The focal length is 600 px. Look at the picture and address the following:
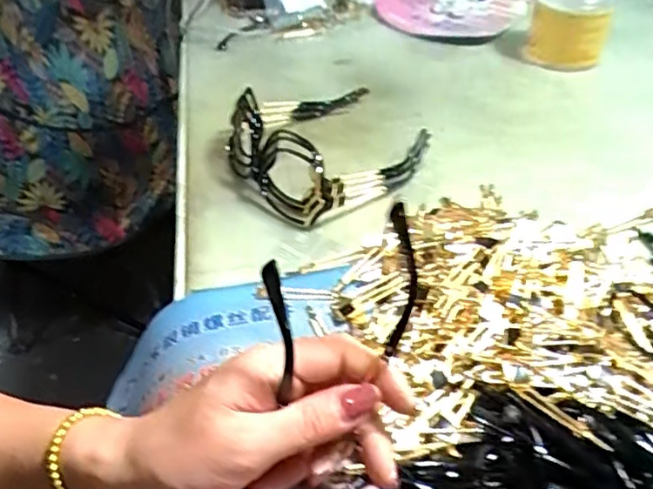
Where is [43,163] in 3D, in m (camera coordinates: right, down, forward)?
(-0.624, -0.179, 1.327)

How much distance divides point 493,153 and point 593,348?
226 millimetres

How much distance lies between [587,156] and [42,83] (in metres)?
1.247

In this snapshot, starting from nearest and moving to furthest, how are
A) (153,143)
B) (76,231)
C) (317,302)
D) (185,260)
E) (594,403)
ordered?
(594,403)
(317,302)
(185,260)
(76,231)
(153,143)

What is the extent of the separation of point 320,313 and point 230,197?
0.164 meters

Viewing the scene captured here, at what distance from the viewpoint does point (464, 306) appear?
371 millimetres

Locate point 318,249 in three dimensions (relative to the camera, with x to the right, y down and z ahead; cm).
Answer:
(-0.6, 0.4, 45.3)

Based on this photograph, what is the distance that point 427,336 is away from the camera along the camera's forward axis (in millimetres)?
367

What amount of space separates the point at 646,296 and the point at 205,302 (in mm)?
292

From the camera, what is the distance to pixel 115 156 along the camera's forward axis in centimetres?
133.9

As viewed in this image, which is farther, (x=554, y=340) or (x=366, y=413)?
(x=554, y=340)

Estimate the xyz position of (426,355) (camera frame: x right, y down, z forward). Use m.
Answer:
(0.059, 0.066, 0.358)

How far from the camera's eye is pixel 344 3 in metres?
0.749

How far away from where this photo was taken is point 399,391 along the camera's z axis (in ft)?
0.909

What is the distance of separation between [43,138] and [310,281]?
45.07 inches

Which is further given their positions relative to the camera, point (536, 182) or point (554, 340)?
point (536, 182)

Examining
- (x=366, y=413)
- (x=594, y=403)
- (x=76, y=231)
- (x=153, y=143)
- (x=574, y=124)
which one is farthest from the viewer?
(x=153, y=143)

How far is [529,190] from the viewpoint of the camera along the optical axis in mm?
496

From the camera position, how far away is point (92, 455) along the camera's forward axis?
288 mm

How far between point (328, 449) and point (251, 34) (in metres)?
0.577

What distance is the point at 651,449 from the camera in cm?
30.9

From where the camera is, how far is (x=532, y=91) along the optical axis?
0.598m

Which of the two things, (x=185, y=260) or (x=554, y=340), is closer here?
(x=554, y=340)
